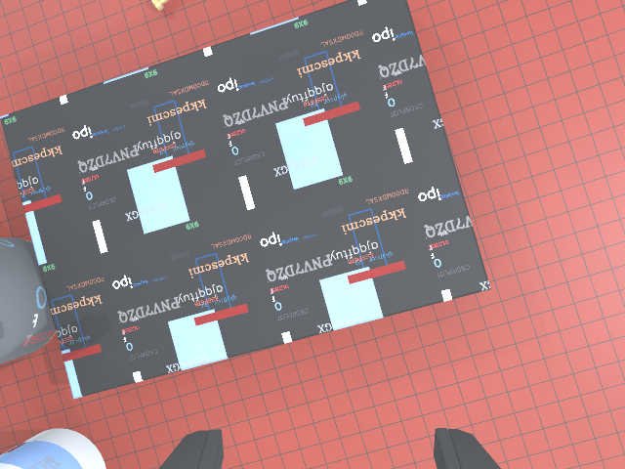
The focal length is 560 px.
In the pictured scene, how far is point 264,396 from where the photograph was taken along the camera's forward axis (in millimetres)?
238

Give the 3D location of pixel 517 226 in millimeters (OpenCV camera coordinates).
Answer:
(82, -3, 226)

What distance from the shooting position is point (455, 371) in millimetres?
229

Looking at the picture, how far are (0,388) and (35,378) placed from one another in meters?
0.02

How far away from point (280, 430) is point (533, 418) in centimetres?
10.3

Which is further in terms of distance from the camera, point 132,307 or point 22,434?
point 22,434

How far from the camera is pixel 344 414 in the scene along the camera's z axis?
0.23 meters

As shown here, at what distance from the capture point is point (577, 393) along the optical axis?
22.3 centimetres

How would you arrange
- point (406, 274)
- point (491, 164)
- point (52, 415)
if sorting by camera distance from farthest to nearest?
point (52, 415)
point (491, 164)
point (406, 274)

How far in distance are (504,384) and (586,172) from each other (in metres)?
0.09

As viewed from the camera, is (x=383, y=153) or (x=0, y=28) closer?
(x=383, y=153)

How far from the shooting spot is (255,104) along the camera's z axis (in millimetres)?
213

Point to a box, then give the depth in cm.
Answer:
(244, 196), 21.4 cm

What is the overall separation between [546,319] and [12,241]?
22.2 cm

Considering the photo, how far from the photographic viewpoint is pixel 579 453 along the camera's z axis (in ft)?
0.73

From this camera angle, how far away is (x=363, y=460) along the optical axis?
233 millimetres

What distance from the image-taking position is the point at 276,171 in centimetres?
21.2

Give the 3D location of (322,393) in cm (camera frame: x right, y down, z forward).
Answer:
(0.4, 6.7, 23.5)
